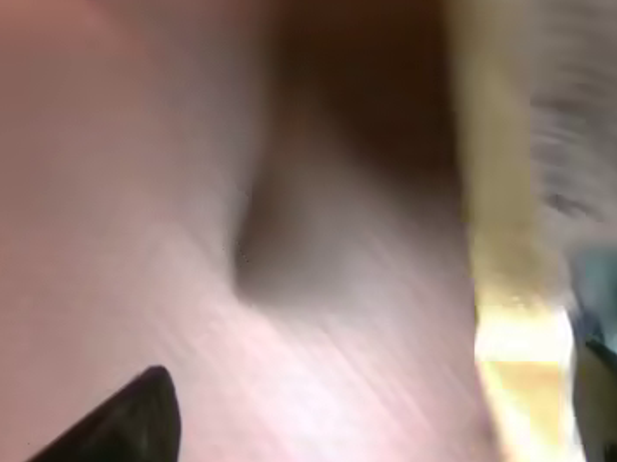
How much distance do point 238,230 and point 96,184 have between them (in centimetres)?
3.0

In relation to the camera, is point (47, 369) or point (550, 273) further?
point (47, 369)

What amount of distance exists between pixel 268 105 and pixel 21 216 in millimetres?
58

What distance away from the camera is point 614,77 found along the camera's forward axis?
94 mm

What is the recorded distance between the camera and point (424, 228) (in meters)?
0.109

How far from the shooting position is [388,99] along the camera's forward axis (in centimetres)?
10.2

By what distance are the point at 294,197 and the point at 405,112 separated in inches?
1.07

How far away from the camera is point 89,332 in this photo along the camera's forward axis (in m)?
0.129

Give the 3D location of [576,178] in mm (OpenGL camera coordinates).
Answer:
(50, 10, -100)

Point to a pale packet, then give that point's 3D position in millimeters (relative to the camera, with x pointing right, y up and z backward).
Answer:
(520,358), at (44, -26, -114)

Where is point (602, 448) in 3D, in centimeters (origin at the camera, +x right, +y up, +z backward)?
(4.4, -3.3, -8.2)

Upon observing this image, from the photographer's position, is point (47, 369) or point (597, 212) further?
point (47, 369)

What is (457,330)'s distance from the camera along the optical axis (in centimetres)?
11.4

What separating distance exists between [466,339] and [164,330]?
2.53 inches

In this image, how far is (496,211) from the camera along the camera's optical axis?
0.105 metres

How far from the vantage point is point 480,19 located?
95 mm

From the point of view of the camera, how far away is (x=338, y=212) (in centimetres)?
11.1
